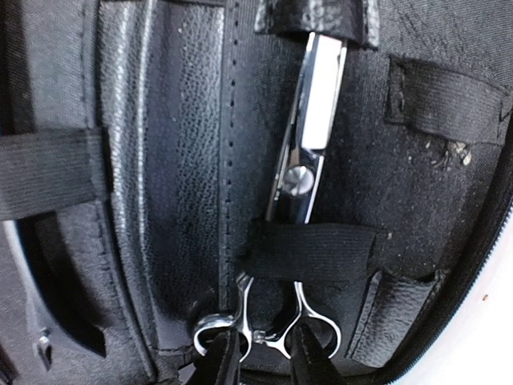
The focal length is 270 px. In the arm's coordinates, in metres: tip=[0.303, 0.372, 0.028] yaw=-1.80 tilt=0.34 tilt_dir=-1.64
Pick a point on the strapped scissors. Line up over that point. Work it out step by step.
Strapped scissors: pixel (316, 98)
Where the gripper would land: (264, 336)
Error right in the picture ~ 0.012 m
Error up in the picture ~ 0.082 m
Picture right, in the arm's axes = (cos(yaw), sin(yaw)) = (cos(-1.80), sin(-1.80)) = (-0.227, -0.974)
Picture up, in the arm's axes = (-sin(yaw), cos(yaw)) = (0.974, -0.227)
Move = error right * picture right + error up * picture up = 0.012 * (-0.227, -0.974) + 0.082 * (0.974, -0.227) = (0.077, -0.030) m
New position = tip + move = (0.303, 0.372) + (0.077, -0.030) = (0.380, 0.342) m
Distance to move = sqrt(0.077**2 + (-0.030)**2) = 0.083 m
Lined up before the move (within 0.02 m)? 0.083 >= 0.02, so no
